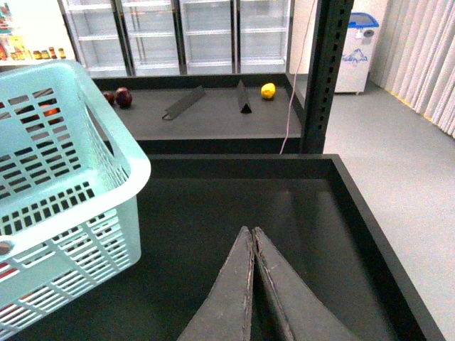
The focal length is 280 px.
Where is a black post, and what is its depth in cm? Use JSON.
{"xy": [332, 12], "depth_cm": 60.2}
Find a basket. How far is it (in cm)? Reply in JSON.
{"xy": [70, 225], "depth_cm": 20.7}
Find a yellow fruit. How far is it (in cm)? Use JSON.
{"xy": [267, 90], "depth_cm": 130.5}
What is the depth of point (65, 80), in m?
0.40
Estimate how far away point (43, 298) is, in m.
0.30
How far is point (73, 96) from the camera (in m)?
0.41
